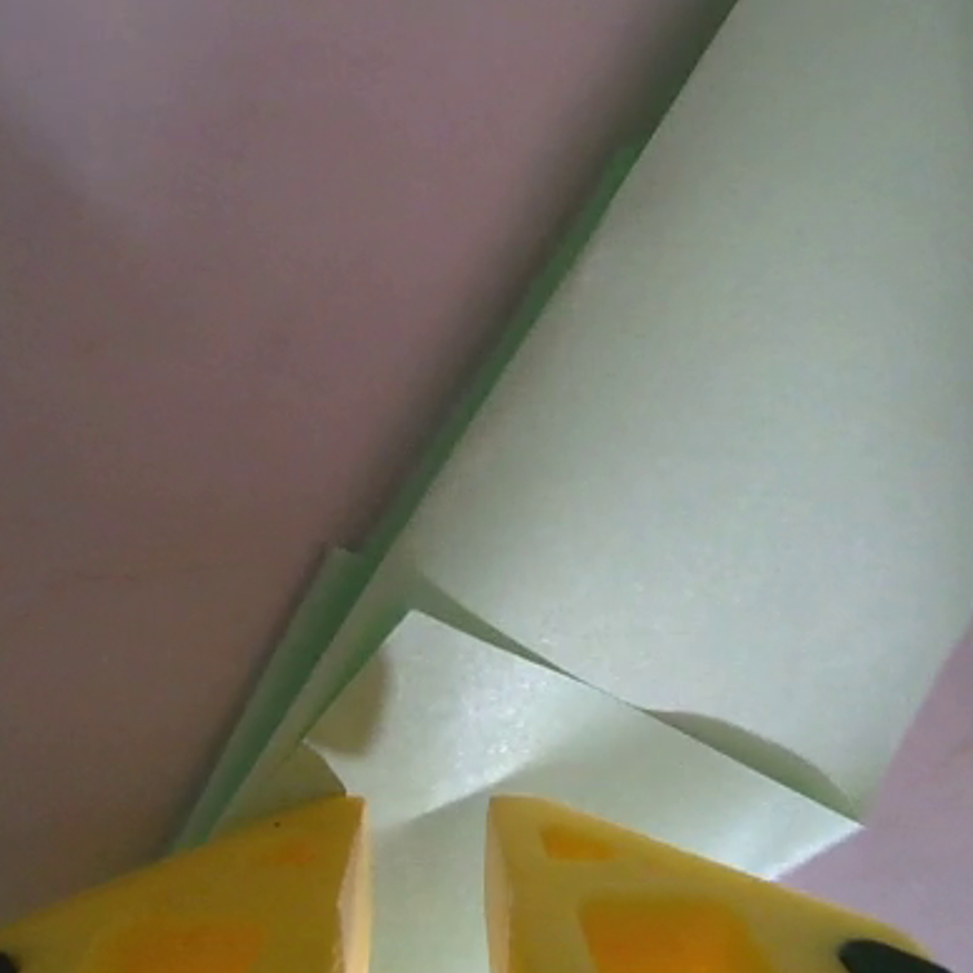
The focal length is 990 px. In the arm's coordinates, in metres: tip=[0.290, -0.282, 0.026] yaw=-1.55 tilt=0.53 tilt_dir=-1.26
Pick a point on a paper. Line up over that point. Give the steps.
Paper: at (450, 720)
Going straight down, the gripper lands at: (391, 807)
Offset right in the image: about 0.007 m
Offset up in the image: about 0.008 m
Image right, in the arm's axes = (cos(yaw), sin(yaw)) = (cos(-1.55), sin(-1.55)) = (0.021, -1.000)
Image up, in the arm's axes = (-sin(yaw), cos(yaw)) = (1.000, 0.021)
Move = offset right * image right + offset up * image up = 0.007 * (0.021, -1.000) + 0.008 * (1.000, 0.021) = (0.008, -0.007) m
Goal = tip + move = (0.290, -0.282) + (0.008, -0.007) = (0.298, -0.289) m
Distance to move = sqrt(0.008^2 + (-0.007)^2) = 0.011 m
Already lined up (within 0.02 m)? 0.011 < 0.02, so yes
